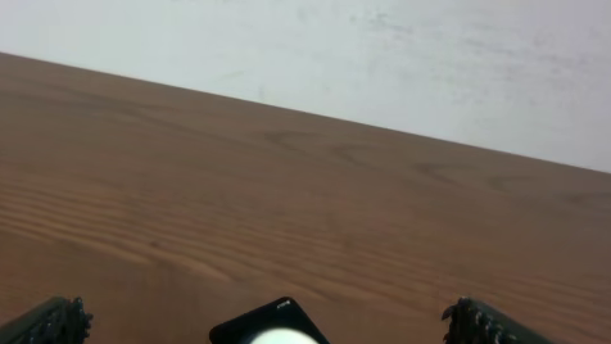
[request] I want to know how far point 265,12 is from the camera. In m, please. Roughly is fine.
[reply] 0.55 meters
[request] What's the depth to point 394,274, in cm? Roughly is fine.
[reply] 37 centimeters
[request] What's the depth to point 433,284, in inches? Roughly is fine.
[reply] 14 inches
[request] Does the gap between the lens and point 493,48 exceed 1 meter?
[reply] no
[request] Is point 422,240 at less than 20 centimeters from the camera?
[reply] no
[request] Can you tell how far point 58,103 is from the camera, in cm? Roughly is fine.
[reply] 49 centimeters
